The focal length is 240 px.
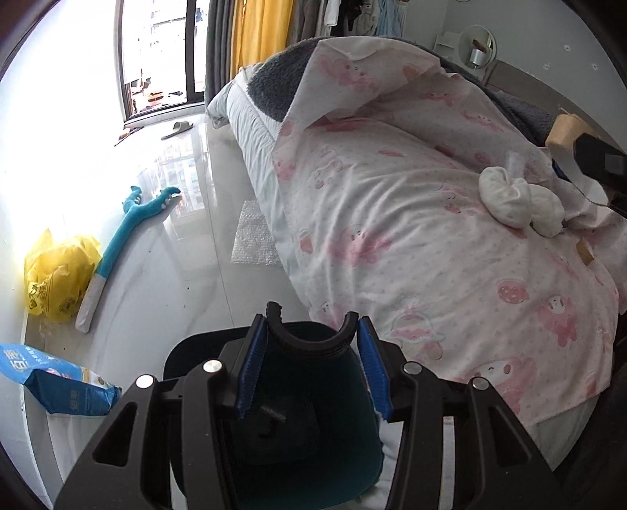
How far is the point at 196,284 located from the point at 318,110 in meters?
0.54

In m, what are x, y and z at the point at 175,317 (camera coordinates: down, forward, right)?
(0.148, 0.540, -0.351)

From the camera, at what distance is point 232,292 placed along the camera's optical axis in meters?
0.61

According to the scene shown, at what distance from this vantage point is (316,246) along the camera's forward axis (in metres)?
0.30

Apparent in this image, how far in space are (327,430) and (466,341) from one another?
0.38m

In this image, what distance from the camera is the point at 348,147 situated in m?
0.26

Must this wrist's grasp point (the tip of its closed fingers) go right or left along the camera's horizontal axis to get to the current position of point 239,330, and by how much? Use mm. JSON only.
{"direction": "left", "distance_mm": 83}

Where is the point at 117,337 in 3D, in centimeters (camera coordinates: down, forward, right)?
(20.7, 46.5, -51.8)

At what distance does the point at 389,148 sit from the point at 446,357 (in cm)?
23.4

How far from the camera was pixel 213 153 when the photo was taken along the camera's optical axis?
108.6 centimetres

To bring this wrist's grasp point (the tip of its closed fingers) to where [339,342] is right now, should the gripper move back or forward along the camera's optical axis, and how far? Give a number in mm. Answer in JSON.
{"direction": "back", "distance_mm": 18}

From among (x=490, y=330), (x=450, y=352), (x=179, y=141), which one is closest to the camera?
(x=490, y=330)

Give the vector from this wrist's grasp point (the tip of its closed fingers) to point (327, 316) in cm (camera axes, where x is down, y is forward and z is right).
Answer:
(3.7, 17.2, 2.1)

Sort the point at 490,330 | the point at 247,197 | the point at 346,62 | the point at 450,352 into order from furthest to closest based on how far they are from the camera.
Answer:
the point at 247,197, the point at 346,62, the point at 450,352, the point at 490,330

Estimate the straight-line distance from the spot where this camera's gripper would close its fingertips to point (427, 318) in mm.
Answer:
98

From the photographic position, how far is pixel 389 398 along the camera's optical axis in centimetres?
6.9

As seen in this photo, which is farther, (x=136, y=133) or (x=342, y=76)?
(x=136, y=133)

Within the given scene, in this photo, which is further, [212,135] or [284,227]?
[212,135]

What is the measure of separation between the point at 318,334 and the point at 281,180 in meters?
0.23

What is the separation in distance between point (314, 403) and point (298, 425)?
6.0 cm

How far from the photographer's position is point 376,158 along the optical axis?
24.0cm

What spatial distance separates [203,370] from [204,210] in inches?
33.12

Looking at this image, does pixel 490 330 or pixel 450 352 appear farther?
pixel 450 352

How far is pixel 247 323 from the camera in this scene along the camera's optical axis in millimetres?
563

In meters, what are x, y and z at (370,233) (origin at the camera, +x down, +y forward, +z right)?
(-0.024, 0.217, 0.054)

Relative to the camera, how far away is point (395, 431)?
0.18 metres

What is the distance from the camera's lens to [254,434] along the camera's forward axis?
1.266 ft
